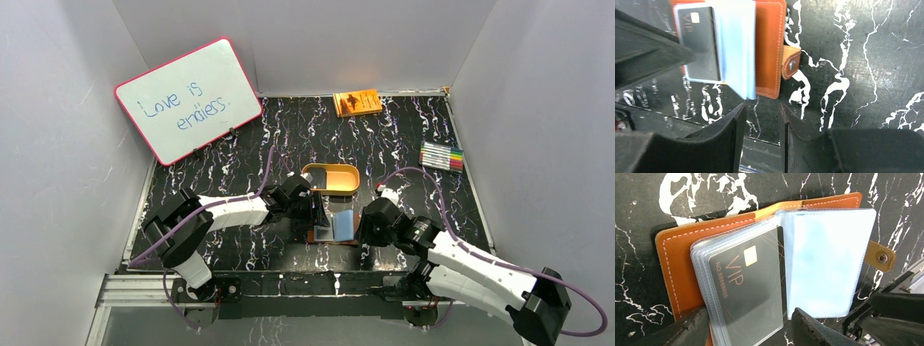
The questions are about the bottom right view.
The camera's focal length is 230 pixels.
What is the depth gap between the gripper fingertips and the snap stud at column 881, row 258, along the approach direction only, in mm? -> It's 64mm.
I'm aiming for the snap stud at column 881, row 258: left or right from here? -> The answer is right.
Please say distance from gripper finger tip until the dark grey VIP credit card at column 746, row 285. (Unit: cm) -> That's about 1.7cm.
